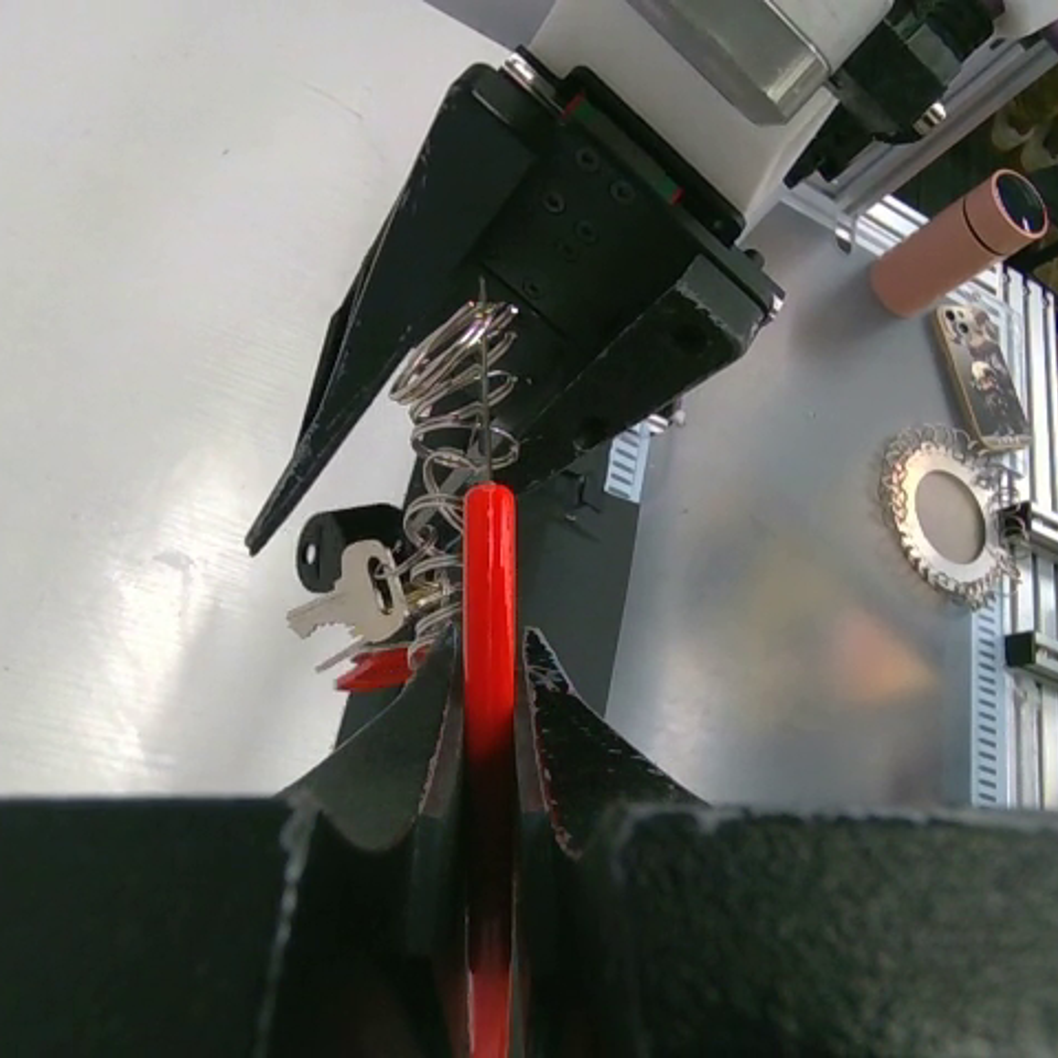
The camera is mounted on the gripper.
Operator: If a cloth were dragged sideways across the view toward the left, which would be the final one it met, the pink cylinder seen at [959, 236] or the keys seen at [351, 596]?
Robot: the keys
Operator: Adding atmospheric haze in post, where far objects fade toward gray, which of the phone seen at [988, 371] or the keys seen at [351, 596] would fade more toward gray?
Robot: the phone
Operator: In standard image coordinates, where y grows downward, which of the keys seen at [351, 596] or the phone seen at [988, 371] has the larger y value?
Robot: the keys
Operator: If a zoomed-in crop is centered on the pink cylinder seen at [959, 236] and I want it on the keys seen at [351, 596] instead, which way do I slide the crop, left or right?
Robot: left
